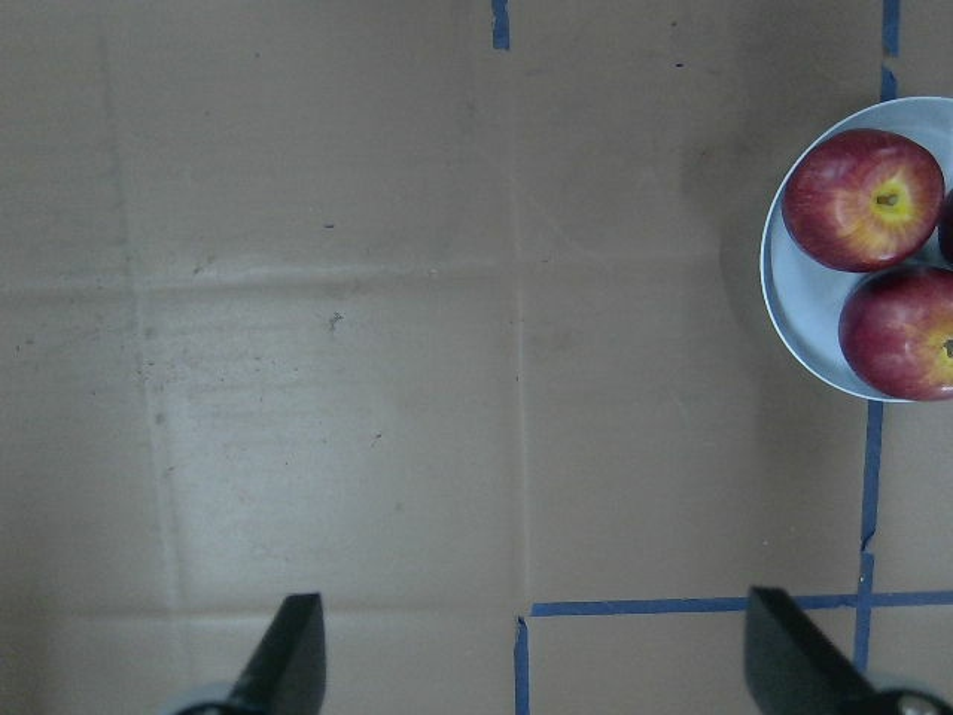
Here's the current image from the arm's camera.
Current distance from fingertips to the darker apple located at (861, 200)? Reply in plain English. Answer: Estimated at 0.310 m.
Which direction and how far sideways to align the fingertips with the plate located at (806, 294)? Reply in plain English. Answer: Probably 0.189 m right.
how about the plate, up or down from the gripper's centerline in the gripper cam? Reply in plain English. Answer: Nudge it up.
Tell me the distance from the viewpoint to the plate. Reply in plain English. Answer: It's about 0.429 m away.
